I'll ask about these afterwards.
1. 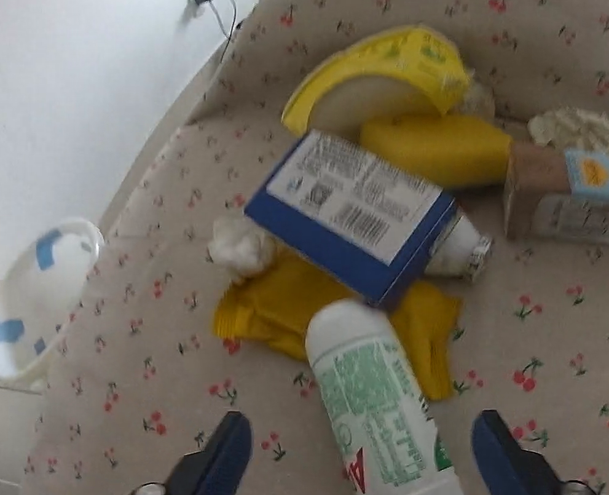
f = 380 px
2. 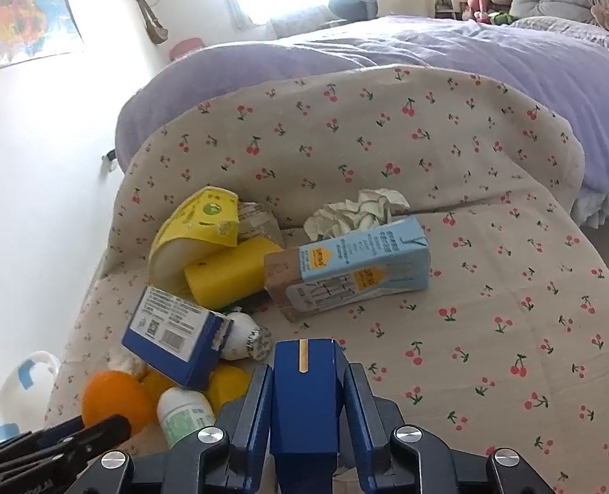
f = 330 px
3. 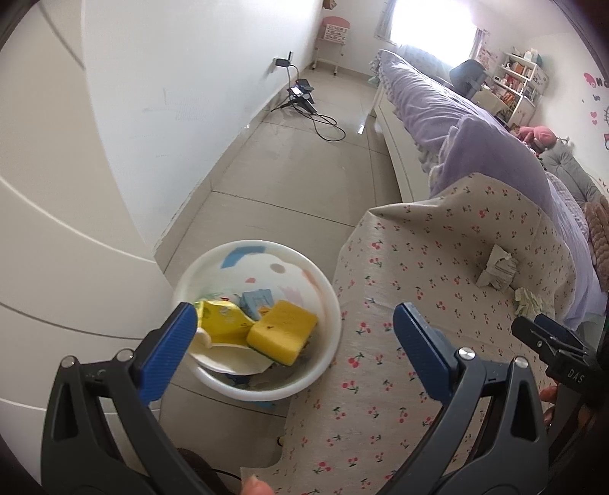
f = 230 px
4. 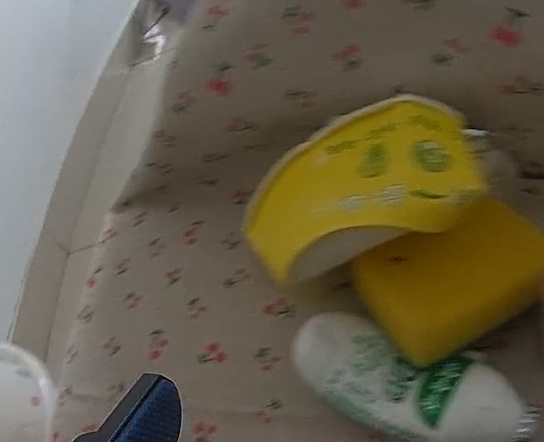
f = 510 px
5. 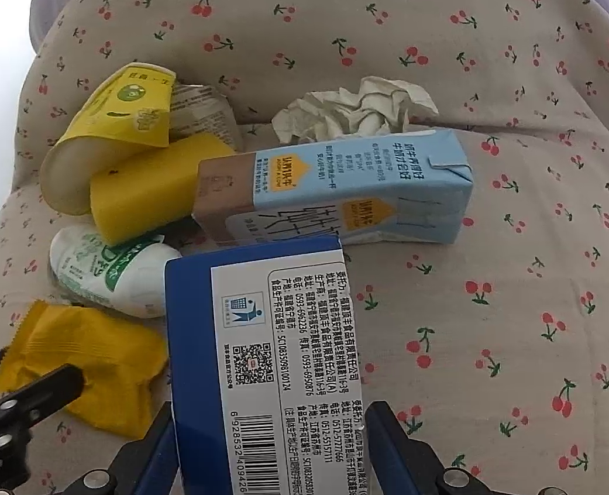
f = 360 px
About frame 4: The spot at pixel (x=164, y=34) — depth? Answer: Estimated at 133 centimetres.
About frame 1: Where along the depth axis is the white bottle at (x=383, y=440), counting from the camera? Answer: I'd say 12 centimetres.
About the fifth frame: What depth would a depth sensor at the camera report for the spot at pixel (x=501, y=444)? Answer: That's 12 centimetres.
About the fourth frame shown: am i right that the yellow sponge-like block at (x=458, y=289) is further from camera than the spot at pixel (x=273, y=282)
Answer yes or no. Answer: No.
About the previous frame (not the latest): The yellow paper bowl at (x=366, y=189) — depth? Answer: Depth: 21 centimetres.
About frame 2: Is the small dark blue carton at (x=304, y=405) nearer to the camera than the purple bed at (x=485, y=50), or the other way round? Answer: The small dark blue carton is in front.
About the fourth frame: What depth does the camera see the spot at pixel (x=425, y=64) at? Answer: 22 centimetres from the camera.
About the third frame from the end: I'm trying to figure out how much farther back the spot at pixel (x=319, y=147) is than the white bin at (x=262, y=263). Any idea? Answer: Approximately 72 centimetres.
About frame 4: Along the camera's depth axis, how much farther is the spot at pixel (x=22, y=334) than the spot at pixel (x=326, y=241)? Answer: 56 centimetres more distance.
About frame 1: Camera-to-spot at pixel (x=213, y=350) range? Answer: Close to 20 centimetres.
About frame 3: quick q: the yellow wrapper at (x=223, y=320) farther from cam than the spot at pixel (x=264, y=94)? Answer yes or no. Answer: No.
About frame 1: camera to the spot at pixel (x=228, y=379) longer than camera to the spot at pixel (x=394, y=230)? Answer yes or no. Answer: Yes.
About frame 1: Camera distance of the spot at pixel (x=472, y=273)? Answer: Its depth is about 17 centimetres.
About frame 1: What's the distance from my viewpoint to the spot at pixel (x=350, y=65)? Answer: Maybe 21 centimetres.
